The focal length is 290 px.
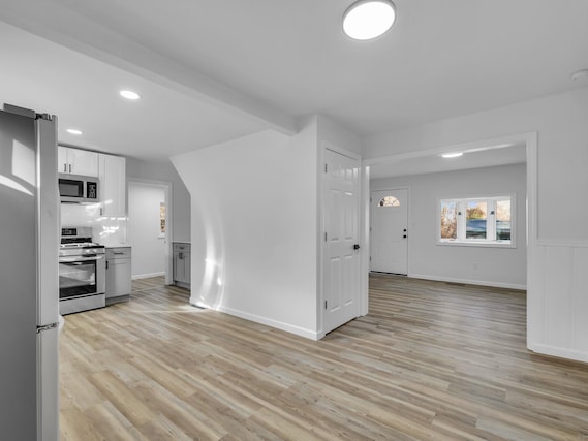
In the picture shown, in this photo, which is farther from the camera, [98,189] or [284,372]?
[98,189]

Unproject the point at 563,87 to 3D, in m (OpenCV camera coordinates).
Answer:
(2.29, -1.13, 2.44)

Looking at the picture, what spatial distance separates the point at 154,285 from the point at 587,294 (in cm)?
620

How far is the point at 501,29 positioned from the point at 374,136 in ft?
6.58

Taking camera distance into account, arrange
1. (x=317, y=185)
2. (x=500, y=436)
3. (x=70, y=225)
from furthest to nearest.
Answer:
(x=70, y=225) → (x=317, y=185) → (x=500, y=436)

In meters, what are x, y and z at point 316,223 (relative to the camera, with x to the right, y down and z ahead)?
(0.24, 0.03, 3.03)

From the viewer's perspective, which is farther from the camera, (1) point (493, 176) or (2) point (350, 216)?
(1) point (493, 176)

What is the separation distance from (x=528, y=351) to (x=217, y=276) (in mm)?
3584

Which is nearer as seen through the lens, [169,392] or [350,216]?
[169,392]

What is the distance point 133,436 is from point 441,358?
93.9 inches

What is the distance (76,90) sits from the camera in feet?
8.26

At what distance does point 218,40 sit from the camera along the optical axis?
6.17 feet

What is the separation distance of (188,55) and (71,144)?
326cm

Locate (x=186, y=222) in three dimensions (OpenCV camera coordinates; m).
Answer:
(-2.22, 0.04, 6.16)

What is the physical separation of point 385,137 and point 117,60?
2.86 metres

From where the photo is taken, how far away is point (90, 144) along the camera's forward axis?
4194mm

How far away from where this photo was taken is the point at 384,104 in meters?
2.82

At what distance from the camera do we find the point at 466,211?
606cm

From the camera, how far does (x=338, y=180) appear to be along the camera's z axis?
3350 mm

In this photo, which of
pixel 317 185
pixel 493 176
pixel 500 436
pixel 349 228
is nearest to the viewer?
pixel 500 436

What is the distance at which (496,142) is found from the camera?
2.88 meters

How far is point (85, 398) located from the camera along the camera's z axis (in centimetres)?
203

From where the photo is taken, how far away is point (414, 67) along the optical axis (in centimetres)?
216
